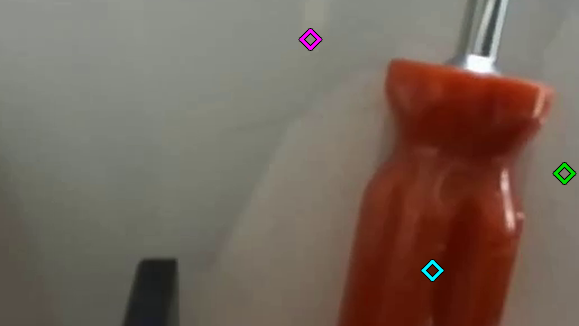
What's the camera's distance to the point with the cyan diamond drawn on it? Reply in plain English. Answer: The distance from the camera to the point with the cyan diamond drawn on it is 14.0 cm.
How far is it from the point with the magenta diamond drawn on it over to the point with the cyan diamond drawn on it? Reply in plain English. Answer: As the crow flies, the point with the magenta diamond drawn on it to the point with the cyan diamond drawn on it is 5.1 cm.
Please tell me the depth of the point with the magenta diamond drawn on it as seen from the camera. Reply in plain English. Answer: The distance between the lens and the point with the magenta diamond drawn on it is 16.1 cm.
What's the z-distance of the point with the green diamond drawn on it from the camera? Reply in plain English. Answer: The camera sees the point with the green diamond drawn on it at a depth of 17.4 cm.
